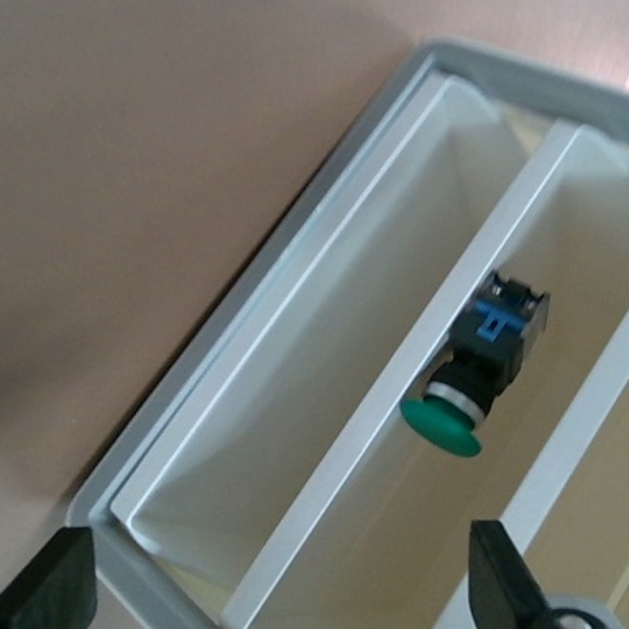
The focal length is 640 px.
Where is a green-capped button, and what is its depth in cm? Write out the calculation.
Position in the image: (431, 417)
Edges: (431, 440), (453, 405)
Apparent span = sqrt((453 - 431)^2 + (440 - 405)^2) = 41 px
Physical span ≈ 1.8 cm
Distance = focal length * physical span / apparent span = 640 * 1.8 / 41 = 28.1 cm
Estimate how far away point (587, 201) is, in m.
0.30
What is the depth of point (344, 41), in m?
0.26
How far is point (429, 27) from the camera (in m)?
0.31
